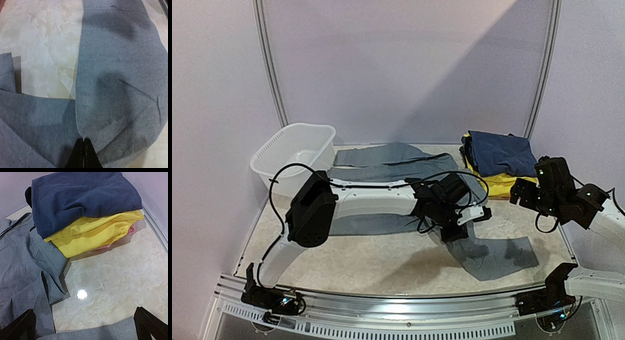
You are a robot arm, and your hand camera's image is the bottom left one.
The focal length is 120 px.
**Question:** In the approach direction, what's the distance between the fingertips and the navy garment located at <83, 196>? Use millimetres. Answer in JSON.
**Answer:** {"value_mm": 231}

